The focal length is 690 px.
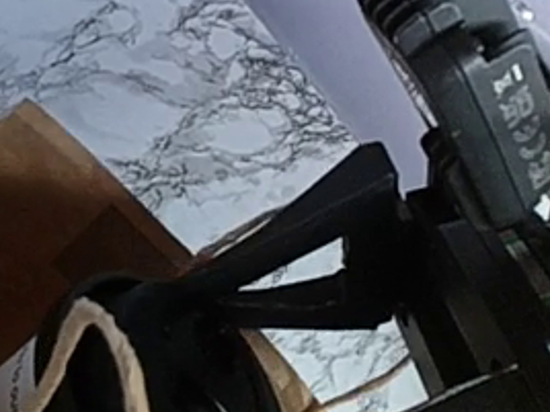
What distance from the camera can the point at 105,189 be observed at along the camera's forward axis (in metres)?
0.262

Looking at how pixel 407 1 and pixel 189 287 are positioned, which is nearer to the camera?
pixel 407 1

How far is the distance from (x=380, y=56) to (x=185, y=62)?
9.72 inches

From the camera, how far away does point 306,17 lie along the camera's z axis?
2.794ft

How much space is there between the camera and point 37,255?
0.282m

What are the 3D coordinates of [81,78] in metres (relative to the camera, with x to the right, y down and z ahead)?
(-0.179, -0.117, 0.615)

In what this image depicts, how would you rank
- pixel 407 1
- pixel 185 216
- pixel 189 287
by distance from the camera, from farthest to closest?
pixel 185 216
pixel 189 287
pixel 407 1

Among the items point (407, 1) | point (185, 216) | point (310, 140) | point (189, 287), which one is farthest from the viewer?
point (310, 140)

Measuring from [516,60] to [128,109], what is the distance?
548 millimetres

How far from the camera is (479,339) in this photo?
0.539 feet

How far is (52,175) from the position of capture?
262 millimetres

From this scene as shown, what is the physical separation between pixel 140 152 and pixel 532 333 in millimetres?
501

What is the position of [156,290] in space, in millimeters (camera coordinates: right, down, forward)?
(-32, 24, 191)

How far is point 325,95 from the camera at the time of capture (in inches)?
34.74

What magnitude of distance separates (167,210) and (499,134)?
495 millimetres

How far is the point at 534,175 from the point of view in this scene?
5.26 inches

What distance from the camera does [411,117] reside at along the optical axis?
823 mm

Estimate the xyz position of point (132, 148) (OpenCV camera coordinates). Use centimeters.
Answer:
(-12.8, -5.1, 61.1)

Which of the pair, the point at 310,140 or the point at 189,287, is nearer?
the point at 189,287

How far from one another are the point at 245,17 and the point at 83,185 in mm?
574

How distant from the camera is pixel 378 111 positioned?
0.845 metres

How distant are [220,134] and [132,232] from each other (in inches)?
16.53

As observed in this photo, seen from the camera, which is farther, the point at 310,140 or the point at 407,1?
the point at 310,140
